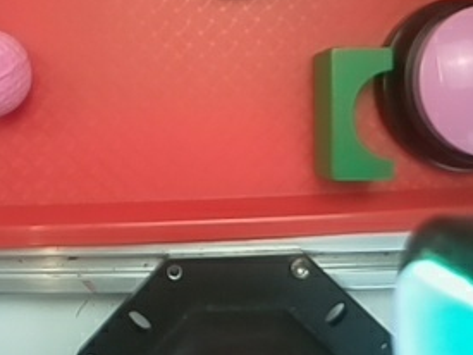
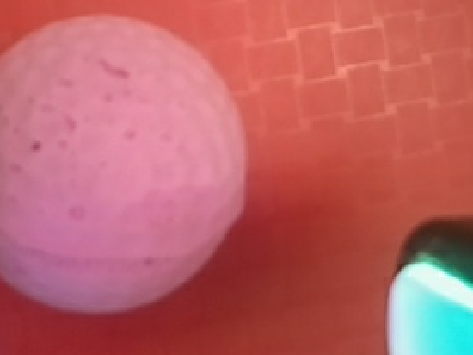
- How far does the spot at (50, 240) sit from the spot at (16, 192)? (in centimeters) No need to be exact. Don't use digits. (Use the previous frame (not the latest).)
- three centimetres
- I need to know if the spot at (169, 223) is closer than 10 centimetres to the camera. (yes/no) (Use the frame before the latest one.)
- no
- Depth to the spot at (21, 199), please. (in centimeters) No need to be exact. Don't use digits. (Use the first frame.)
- twenty-nine centimetres
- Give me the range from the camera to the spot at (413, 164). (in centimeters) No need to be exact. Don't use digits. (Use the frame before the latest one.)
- thirty centimetres
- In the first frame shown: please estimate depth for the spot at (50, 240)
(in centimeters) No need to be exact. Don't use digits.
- twenty-eight centimetres
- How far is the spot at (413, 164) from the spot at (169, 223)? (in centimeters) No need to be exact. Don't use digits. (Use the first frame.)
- thirteen centimetres
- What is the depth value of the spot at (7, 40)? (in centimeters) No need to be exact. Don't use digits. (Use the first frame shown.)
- twenty-six centimetres
